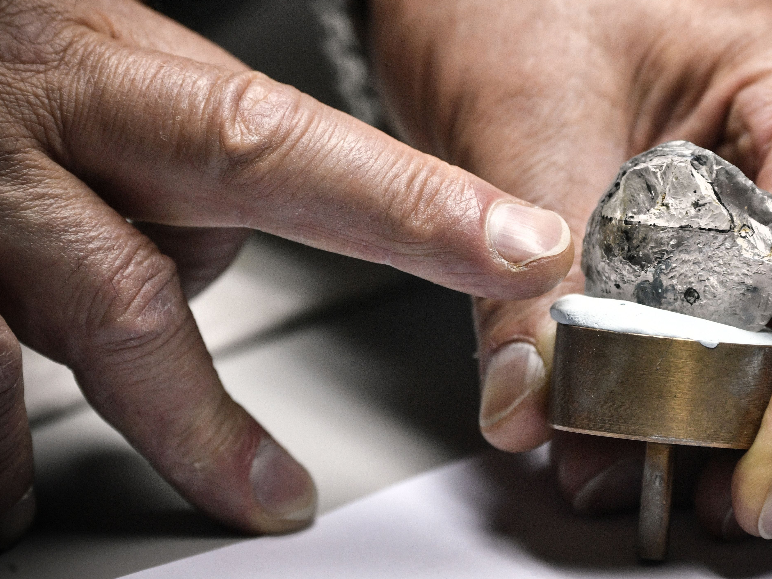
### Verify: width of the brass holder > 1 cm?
yes

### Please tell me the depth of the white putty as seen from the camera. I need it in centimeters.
19.7 cm

